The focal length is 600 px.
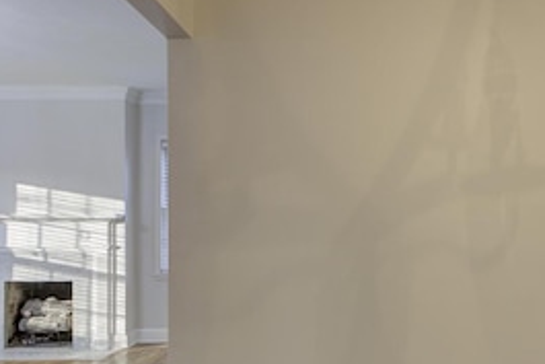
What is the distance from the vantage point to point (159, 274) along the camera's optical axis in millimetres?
6411

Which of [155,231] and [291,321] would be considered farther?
[155,231]

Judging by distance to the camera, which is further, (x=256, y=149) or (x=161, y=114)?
(x=161, y=114)

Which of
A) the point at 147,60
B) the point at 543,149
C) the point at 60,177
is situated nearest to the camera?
the point at 543,149

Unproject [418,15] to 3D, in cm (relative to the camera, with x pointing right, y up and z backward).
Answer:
(74, 82, -298)

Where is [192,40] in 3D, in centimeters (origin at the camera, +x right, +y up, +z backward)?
(-36, 68, -316)

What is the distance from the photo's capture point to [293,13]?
10.2 ft

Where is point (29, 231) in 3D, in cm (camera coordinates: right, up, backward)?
(-227, -51, -638)

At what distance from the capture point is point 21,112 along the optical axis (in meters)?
6.48

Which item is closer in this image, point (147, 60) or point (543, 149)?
point (543, 149)

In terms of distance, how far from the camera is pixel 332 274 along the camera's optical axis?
2.95 m

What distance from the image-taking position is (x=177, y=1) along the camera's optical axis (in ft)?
9.67

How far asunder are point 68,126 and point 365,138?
418 centimetres

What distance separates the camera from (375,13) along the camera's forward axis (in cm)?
302

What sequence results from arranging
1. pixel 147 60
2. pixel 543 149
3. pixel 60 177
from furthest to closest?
pixel 60 177 → pixel 147 60 → pixel 543 149

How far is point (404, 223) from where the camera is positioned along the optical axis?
2901 mm

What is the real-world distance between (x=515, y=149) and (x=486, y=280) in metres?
0.67

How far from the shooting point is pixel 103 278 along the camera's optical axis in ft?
20.4

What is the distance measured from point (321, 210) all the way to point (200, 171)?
62 centimetres

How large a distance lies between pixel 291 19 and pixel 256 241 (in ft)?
3.65

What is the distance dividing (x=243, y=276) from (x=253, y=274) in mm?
52

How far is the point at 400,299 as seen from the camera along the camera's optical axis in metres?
2.88

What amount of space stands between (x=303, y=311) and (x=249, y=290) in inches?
11.1
